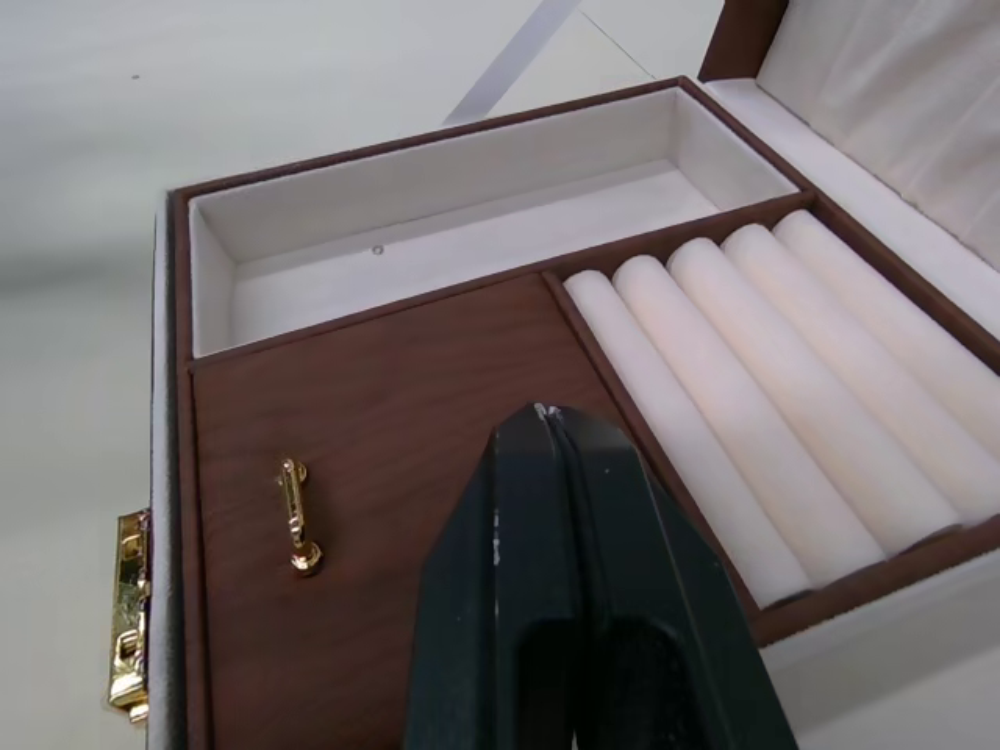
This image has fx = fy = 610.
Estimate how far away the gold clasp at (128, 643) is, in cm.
10.1
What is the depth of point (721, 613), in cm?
6.1
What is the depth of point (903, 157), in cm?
16.1
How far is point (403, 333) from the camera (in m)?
0.136
